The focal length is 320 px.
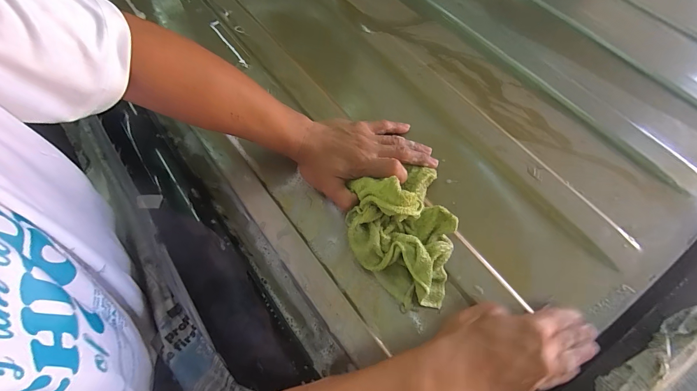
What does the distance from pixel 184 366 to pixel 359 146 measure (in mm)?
330

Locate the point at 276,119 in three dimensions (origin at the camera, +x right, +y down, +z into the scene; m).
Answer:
(-0.084, -0.089, 0.370)

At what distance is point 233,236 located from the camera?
40.9cm

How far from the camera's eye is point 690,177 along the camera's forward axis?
1.360 feet

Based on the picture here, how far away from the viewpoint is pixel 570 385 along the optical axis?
0.318m

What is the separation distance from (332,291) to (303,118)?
8.46 inches

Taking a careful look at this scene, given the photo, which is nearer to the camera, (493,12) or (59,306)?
(59,306)

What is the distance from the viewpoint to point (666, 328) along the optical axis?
336 millimetres

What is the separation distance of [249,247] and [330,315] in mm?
135

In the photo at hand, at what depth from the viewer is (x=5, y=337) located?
0.563 ft

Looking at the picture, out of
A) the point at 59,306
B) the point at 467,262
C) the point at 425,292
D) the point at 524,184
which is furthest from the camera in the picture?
the point at 524,184

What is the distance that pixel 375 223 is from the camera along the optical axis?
1.181 ft

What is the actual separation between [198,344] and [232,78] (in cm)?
31.7

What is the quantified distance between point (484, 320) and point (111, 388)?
31.4 cm

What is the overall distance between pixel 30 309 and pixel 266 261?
224 millimetres

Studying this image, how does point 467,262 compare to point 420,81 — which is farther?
point 420,81

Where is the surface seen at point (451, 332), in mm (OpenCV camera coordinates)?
(94, 125, 288)

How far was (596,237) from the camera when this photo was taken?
1.243 feet

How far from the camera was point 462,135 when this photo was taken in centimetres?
43.6

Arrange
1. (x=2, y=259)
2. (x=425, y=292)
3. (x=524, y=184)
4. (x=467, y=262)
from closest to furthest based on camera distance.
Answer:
1. (x=2, y=259)
2. (x=425, y=292)
3. (x=467, y=262)
4. (x=524, y=184)

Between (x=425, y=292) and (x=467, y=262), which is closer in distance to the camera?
(x=425, y=292)

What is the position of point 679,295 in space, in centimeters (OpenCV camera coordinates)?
(36.9, 11.2, 35.1)

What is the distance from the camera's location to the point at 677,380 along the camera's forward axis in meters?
0.313
